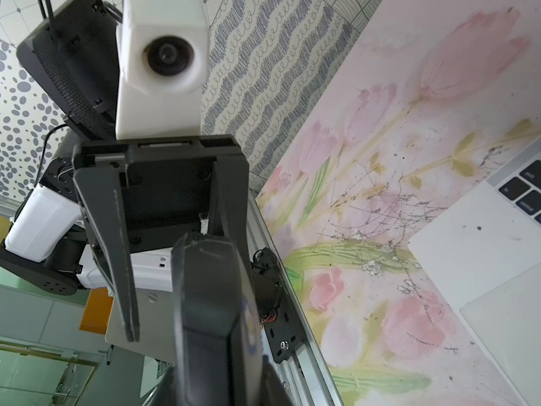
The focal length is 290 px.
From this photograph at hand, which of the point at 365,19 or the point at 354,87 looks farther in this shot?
the point at 365,19

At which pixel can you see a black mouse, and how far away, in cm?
(210, 364), 5.8 cm

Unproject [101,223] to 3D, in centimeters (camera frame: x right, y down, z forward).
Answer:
(-8.0, 0.9, 12.5)

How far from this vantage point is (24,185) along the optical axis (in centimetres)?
58.0

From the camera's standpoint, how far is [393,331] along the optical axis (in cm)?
35.1

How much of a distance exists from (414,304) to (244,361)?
13.12 inches

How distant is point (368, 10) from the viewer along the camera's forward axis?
642mm

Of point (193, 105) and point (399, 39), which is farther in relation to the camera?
point (399, 39)

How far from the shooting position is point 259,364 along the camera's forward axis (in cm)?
6.8

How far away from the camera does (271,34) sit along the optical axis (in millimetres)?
599

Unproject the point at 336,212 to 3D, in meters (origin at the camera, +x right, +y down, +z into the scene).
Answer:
(0.099, 0.014, 0.486)

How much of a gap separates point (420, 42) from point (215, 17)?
34.5 centimetres

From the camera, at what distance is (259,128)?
27.13 inches

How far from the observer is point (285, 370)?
0.44 m

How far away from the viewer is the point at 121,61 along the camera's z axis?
0.393 feet

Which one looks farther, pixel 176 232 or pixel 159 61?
pixel 176 232

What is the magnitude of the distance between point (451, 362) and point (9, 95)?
0.78m

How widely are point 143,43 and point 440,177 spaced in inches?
14.18
